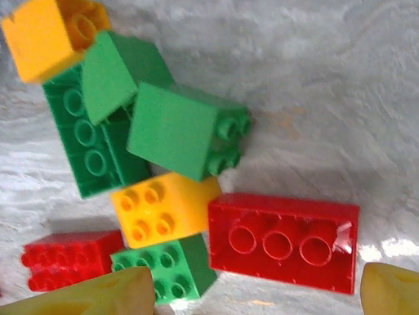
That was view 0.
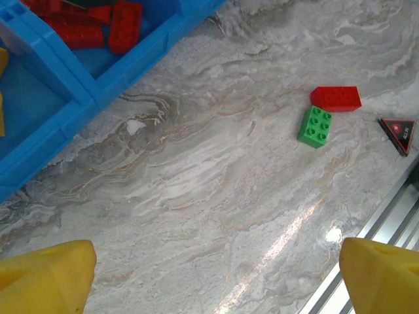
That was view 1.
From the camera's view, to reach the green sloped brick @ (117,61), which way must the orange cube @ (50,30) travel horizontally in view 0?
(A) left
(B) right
B
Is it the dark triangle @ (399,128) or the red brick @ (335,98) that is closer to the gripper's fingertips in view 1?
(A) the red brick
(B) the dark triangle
A
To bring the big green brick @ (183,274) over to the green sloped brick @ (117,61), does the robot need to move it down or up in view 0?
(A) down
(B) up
B
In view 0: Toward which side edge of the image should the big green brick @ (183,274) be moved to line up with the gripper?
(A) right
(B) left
A
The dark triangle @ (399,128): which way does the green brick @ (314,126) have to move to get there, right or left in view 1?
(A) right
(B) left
A
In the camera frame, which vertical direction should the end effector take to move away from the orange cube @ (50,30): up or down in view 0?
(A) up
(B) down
B
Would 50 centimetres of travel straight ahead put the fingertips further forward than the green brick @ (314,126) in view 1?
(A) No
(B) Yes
B
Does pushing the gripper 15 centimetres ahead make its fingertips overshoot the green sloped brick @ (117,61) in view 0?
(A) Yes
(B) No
A
